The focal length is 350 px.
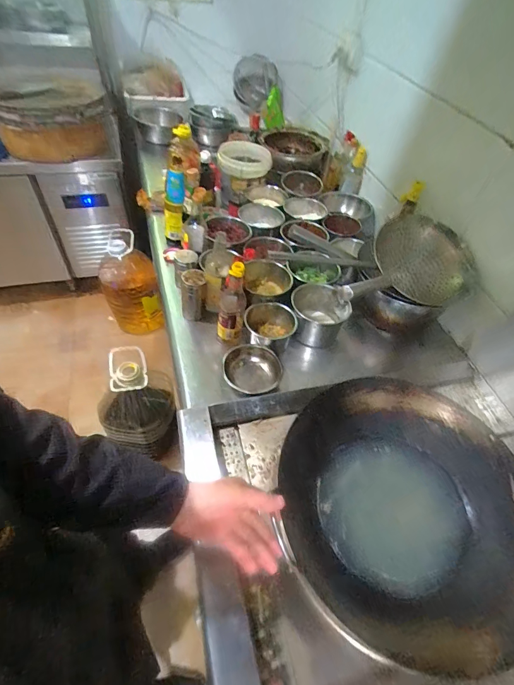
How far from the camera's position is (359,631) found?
1.826 ft

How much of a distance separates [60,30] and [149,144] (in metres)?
0.374

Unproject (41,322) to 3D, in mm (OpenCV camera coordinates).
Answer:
(-1003, -95, 1639)

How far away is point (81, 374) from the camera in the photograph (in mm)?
1665

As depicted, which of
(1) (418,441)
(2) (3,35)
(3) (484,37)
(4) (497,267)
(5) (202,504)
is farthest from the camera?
(4) (497,267)

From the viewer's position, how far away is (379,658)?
53.8cm

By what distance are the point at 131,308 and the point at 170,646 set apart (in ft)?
4.300

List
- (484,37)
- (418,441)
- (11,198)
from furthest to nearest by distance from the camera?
(11,198) → (484,37) → (418,441)

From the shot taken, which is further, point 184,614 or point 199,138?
point 199,138

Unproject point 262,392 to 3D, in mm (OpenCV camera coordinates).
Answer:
(12, 111, 790)

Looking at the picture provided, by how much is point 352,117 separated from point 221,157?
0.661 metres

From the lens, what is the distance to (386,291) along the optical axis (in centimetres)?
85.6

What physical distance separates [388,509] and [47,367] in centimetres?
157.0

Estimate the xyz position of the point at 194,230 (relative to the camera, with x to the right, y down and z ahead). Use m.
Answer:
(-0.175, -0.312, 0.980)

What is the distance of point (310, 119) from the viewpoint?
151.9cm

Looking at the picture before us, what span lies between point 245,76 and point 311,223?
2.423 feet

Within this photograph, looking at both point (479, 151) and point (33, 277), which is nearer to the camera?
point (479, 151)

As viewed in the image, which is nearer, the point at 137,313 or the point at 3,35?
the point at 3,35

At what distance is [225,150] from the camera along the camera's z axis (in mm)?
1143

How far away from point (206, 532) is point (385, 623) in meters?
0.353

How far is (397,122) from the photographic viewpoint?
140.6cm

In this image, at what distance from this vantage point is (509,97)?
1254 millimetres

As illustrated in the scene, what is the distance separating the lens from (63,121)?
3.650 feet
